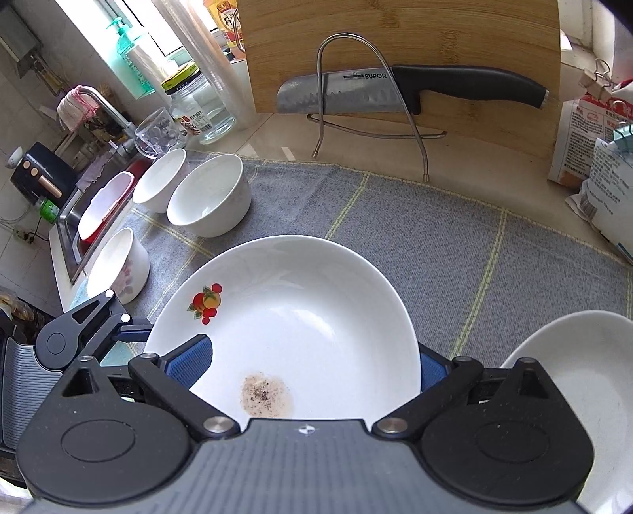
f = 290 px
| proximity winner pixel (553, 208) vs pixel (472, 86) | pixel (472, 86) |
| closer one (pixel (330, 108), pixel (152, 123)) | pixel (330, 108) |
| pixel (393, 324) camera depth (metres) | 0.12 |
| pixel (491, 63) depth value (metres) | 0.15 |
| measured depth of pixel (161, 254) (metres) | 0.37 |
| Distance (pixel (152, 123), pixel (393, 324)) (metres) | 0.56 |
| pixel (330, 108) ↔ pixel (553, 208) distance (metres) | 0.25 |
